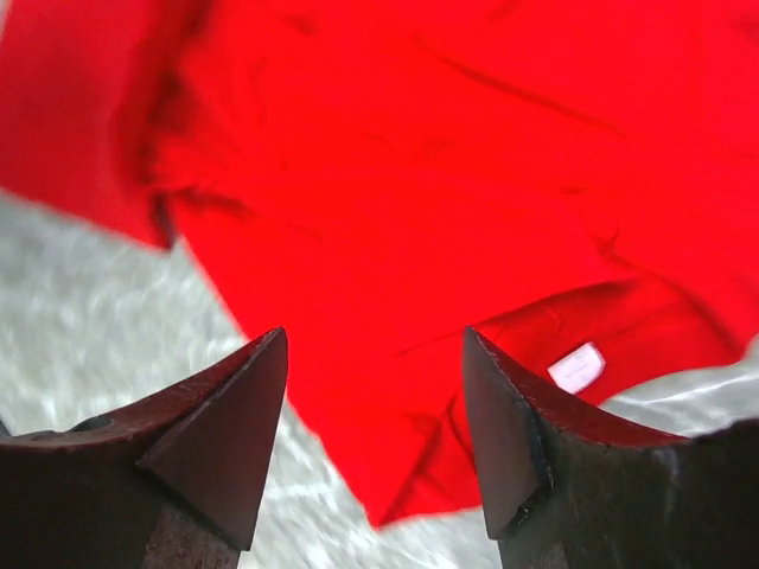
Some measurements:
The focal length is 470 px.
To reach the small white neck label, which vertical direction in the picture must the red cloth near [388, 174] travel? down
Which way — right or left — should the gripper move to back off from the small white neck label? left
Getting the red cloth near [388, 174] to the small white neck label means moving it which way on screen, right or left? right
